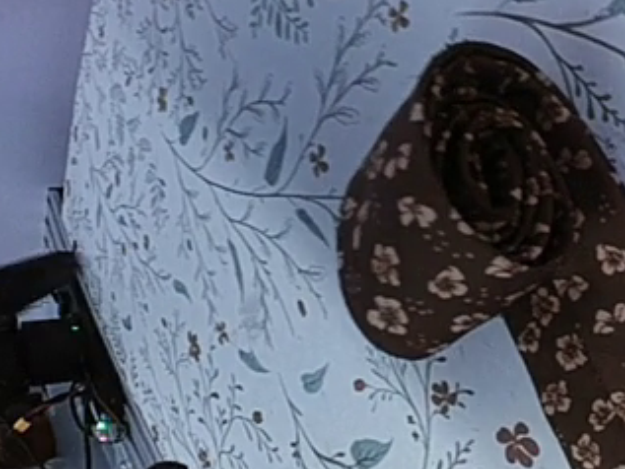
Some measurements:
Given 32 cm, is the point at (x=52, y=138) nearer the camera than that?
no
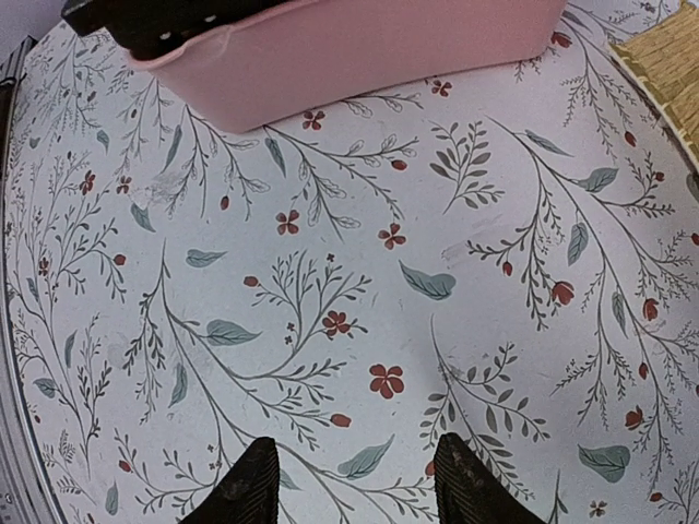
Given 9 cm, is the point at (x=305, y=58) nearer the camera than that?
no
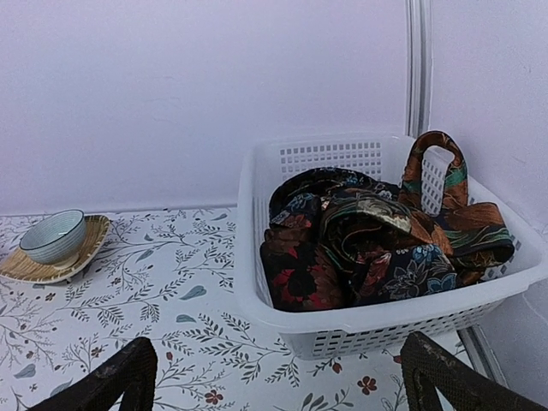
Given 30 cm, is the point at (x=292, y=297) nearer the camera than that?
yes
